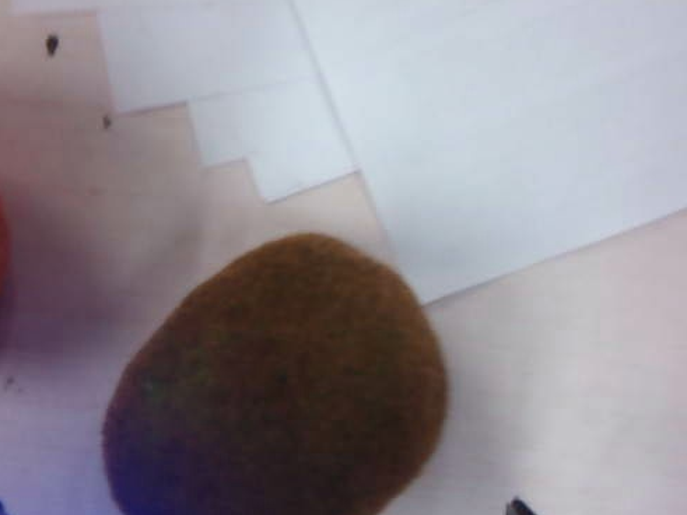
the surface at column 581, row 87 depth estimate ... 15.4 centimeters
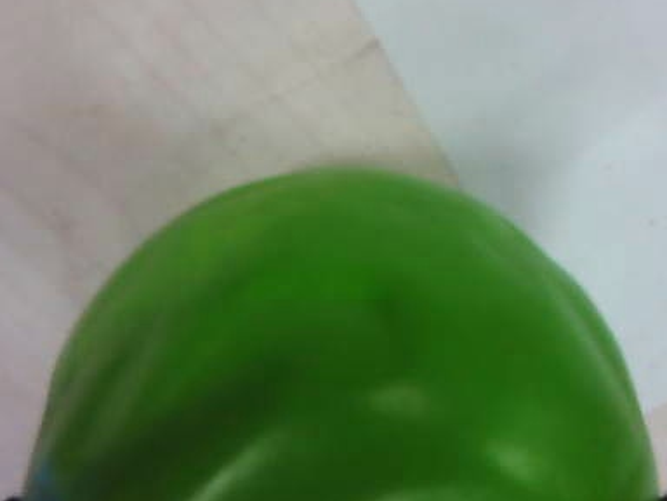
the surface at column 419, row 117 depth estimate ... 12.9 centimeters
